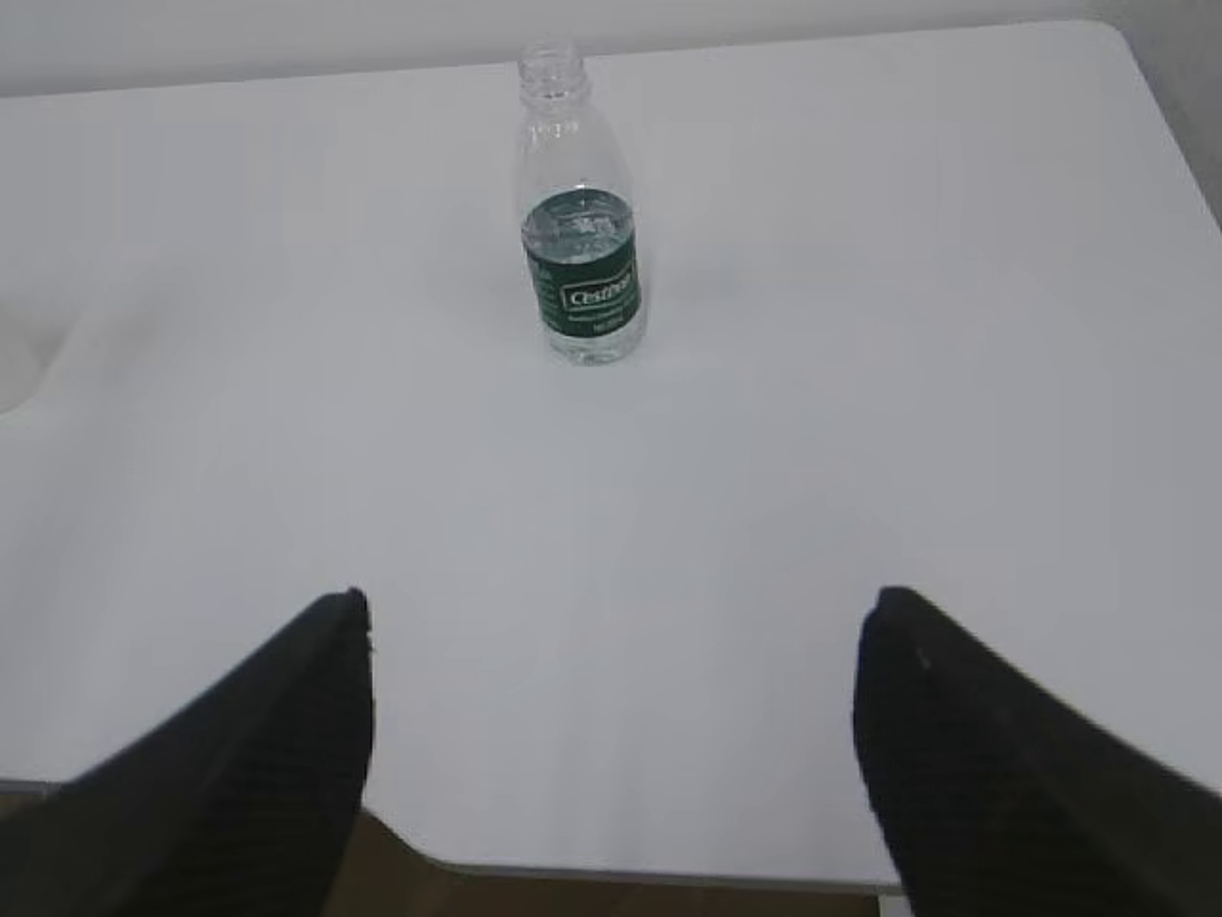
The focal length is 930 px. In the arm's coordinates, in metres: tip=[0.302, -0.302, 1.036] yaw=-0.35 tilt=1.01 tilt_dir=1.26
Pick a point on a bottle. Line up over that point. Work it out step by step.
Bottle: pixel (577, 247)
Where the gripper would land: (644, 901)
Gap right in the image ≈ -0.023 m
Gap up in the image ≈ 0.281 m
Image right, in the arm's axes = (cos(yaw), sin(yaw)) = (cos(-0.35), sin(-0.35)) = (0.939, -0.343)
Image up, in the arm's axes = (-sin(yaw), cos(yaw)) = (0.343, 0.939)
Move = gap right × image right + gap up × image up = -0.023 × (0.939, -0.343) + 0.281 × (0.343, 0.939) = (0.075, 0.272) m
Goal = tip + move = (0.302, -0.302) + (0.075, 0.272) = (0.377, -0.030) m
Distance to move = √(0.075² + 0.272²) = 0.282 m
Lined up to begin with (within 0.02 m)? 0.282 ≥ 0.02, so no
